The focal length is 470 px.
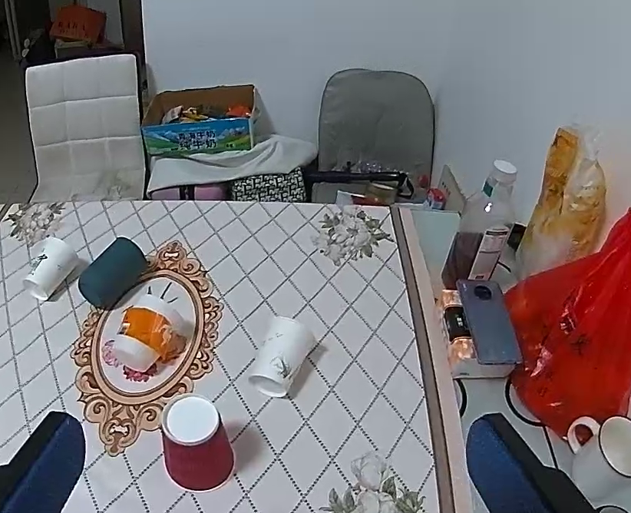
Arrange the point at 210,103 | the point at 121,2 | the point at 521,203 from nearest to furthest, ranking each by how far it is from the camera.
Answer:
the point at 521,203 < the point at 210,103 < the point at 121,2

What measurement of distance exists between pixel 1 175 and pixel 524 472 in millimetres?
2825

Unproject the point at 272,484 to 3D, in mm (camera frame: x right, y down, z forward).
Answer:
(-47, 264, 506)

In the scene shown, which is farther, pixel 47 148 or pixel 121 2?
pixel 121 2

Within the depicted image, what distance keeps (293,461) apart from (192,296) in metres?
0.31

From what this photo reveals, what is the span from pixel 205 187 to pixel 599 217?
1089mm

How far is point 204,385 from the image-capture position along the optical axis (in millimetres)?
600

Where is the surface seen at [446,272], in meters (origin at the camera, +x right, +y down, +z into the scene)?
(0.225, 0.025, 0.793)

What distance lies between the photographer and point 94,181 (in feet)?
4.72

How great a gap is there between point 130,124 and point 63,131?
236 mm

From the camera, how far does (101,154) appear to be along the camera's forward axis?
142.5 centimetres

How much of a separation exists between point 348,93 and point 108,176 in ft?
2.75

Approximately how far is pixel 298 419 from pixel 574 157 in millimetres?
544

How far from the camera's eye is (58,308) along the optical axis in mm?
667

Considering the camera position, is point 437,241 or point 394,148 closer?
point 437,241

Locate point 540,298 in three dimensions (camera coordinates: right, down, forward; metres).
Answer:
(0.340, 0.059, 0.654)

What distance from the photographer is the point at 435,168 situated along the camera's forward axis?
5.076 ft

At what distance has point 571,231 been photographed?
25.89 inches

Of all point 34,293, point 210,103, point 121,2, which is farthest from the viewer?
point 121,2

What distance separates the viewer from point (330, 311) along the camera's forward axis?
72.6cm

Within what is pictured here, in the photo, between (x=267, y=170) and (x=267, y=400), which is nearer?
(x=267, y=400)

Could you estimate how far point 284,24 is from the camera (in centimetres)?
136.3

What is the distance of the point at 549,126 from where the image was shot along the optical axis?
83.8 cm
